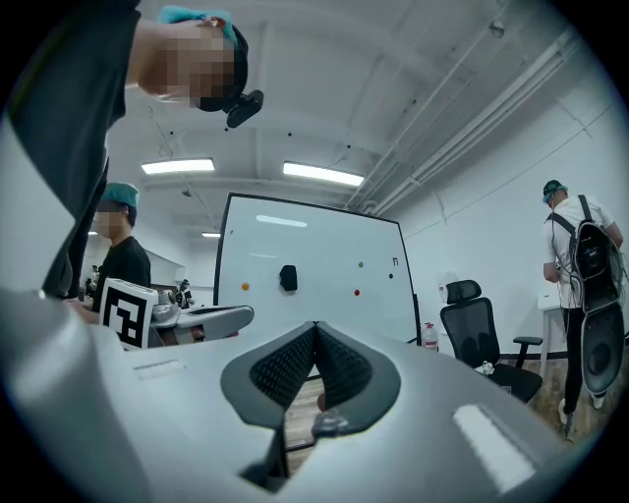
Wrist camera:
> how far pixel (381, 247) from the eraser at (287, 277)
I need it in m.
0.67 m
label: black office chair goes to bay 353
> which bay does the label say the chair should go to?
bay 353
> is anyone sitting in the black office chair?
no, the chair is empty.
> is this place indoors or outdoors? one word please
indoors
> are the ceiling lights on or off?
they're on
